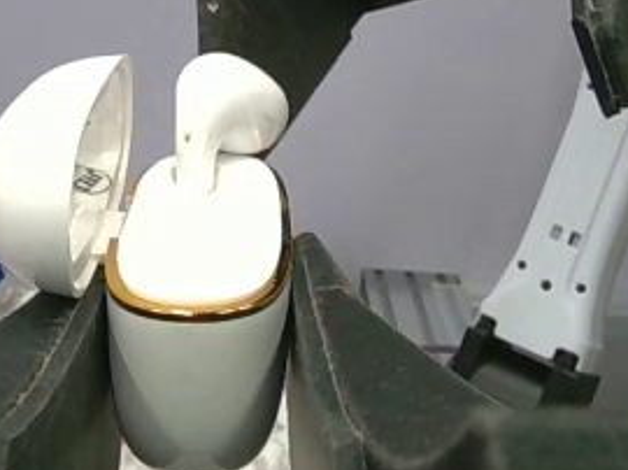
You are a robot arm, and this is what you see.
Operator: quick check: the white charging case at (194,319) or point (445,273) closer to cam?
Robot: The white charging case at (194,319)
Operator: From the camera's point of view, is point (12,347) more than 4.6 cm away?
Robot: Yes
Operator: Distance from camera: which is greater, point (615,10) or point (536,82)?
Robot: Point (536,82)
Operator: I'm trying to figure out if point (340,171) or point (361,394) is closer to the camera. Which?
Robot: Point (361,394)
Operator: point (429,287) further than 150 cm from cam
Robot: No
Operator: For the log: distance between point (340,171) and point (536,82)?
Robot: 18.2 cm
